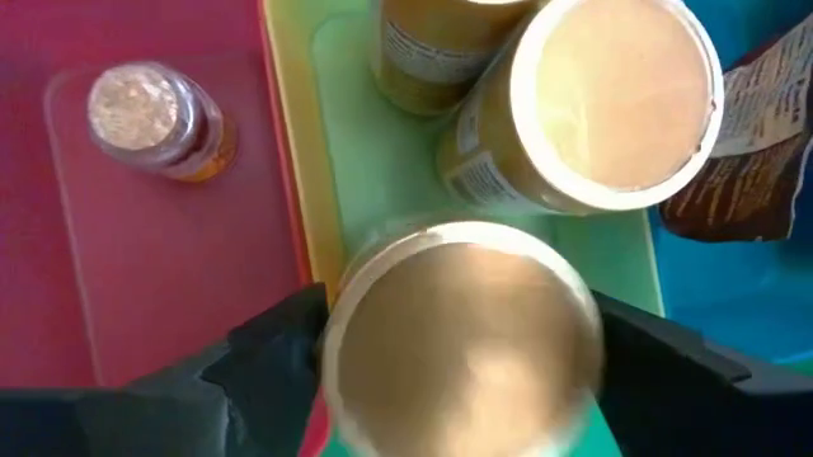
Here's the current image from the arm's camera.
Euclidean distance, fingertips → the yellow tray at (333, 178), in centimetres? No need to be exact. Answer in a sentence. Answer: Measured at the fingertips, my distance to the yellow tray at (333, 178) is 12 cm.
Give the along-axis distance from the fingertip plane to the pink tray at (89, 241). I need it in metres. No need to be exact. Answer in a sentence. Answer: Counting only the direction the gripper points, the pink tray at (89, 241) is ahead of the jaw tips by 0.09 m.
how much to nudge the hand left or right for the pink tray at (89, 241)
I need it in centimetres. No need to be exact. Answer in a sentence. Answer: Lining my fingers up with the pink tray at (89, 241) takes a sideways move of 16 cm to the left.
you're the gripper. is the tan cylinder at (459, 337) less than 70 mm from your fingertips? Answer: yes
